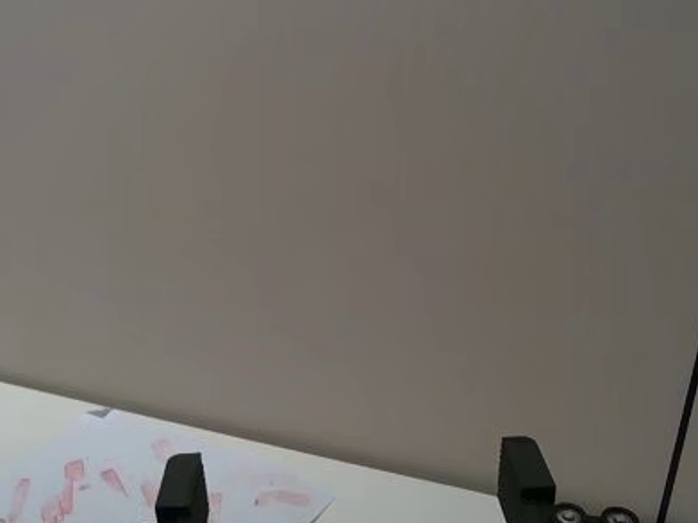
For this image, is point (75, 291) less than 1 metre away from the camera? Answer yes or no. Yes.
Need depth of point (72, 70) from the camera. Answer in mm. 450 millimetres.
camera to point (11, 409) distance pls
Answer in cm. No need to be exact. 54 centimetres.
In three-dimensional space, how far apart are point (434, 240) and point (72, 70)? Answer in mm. 255 millimetres.
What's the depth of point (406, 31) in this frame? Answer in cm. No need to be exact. 38 centimetres.
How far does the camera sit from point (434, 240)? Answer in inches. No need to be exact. 16 inches.
